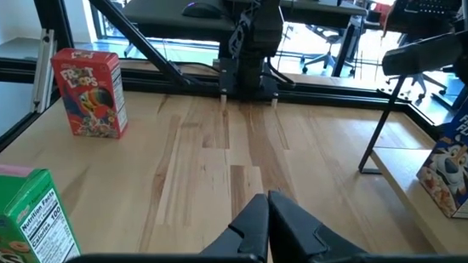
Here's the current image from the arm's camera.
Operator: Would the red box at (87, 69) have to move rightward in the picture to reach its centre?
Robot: yes
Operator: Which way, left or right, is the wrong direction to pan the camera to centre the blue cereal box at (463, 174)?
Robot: left
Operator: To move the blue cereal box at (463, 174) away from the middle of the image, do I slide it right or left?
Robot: right
